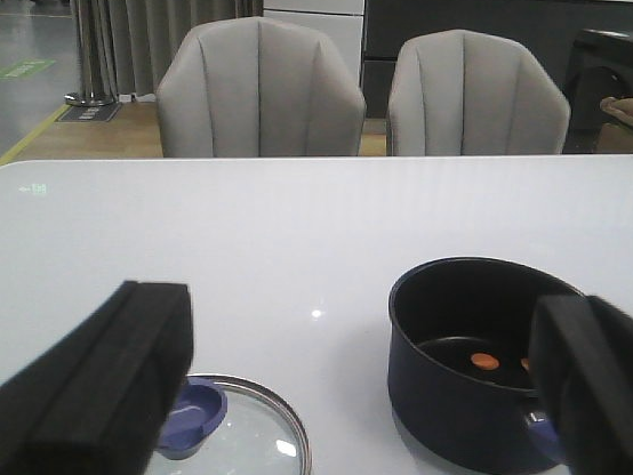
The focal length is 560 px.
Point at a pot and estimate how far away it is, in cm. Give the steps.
Location: (459, 311)
Endpoints: (460, 464), (490, 259)
Span in pixels = √((490 - 460)² + (464 - 259)²) = 207 px
True span ≈ 17.4 cm
Distance = focal length · true span / span in pixels = 560 · 17.4 / 207 = 47.1 cm
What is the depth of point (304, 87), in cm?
138.5
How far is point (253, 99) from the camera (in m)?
1.392
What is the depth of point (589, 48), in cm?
233.0
